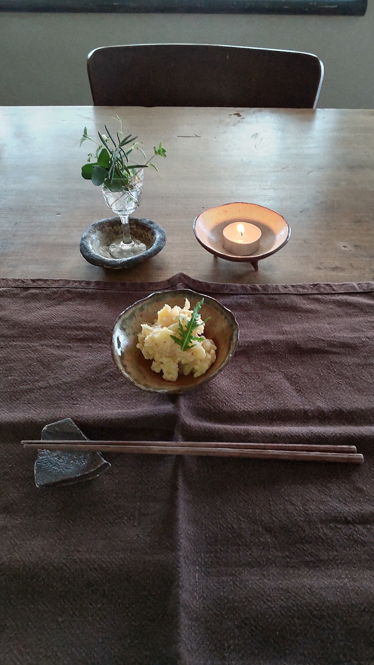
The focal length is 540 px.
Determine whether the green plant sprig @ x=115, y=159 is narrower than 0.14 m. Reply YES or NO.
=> YES.
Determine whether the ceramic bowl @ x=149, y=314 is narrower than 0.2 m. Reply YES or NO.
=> YES.
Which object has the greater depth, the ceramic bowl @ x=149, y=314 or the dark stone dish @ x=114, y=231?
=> The dark stone dish.
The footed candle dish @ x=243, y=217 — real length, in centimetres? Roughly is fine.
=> Approximately 10 cm.
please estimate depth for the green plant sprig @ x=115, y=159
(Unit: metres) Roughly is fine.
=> Approximately 0.49 m.
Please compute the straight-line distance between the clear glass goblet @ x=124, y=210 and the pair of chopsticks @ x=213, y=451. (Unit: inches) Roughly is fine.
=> Approximately 11 in.
